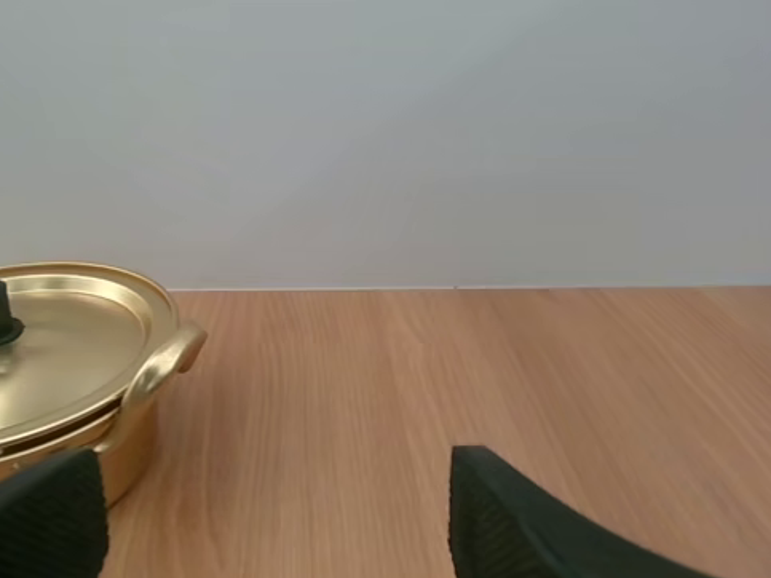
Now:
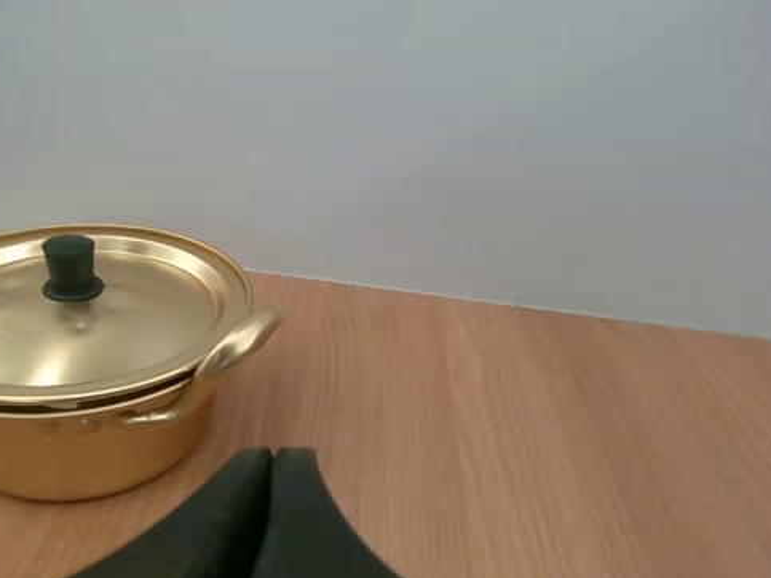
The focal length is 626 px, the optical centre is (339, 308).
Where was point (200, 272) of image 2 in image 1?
[123, 298]
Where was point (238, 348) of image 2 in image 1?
[162, 370]
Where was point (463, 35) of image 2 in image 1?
[359, 31]
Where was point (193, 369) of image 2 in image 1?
[120, 397]
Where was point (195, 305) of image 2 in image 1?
[122, 332]
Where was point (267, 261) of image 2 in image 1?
[202, 278]
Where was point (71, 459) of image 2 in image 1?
hidden
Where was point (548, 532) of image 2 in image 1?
hidden
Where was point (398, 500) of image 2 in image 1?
[350, 496]
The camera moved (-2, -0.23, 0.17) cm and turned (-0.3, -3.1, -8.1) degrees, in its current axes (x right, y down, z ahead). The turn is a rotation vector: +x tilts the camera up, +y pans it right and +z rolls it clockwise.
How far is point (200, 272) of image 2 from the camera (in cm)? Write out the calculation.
In image 1: (123, 298)
Lens distortion: small
With the camera's turn undone = (123, 298) rotated by (0.3, 3.1, 8.1) degrees = (164, 267)
Shift in x = 164 - 200 = -36 px
Pixels from centre = 164 - 339 = -175 px
Depth = (focal length * move right - pixels from centre * move ahead) / shift = (626 * (-2) - (-175) * 0.17) / (-36) = (-1252 - (-29.75)) / (-36) = -1222.25 / (-36) = 34.0 cm
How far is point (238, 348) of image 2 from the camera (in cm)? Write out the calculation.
In image 1: (162, 370)
Lens distortion: small
With the camera's turn undone = (162, 370) rotated by (0.3, 3.1, 8.1) degrees = (191, 343)
Shift in x = 191 - 238 = -47 px
Pixels from centre = 191 - 339 = -148 px
Depth = (focal length * move right - pixels from centre * move ahead) / shift = (626 * (-2) - (-148) * 0.17) / (-47) = (-1252 - (-25.16)) / (-47) = -1226.84 / (-47) = 26.1 cm
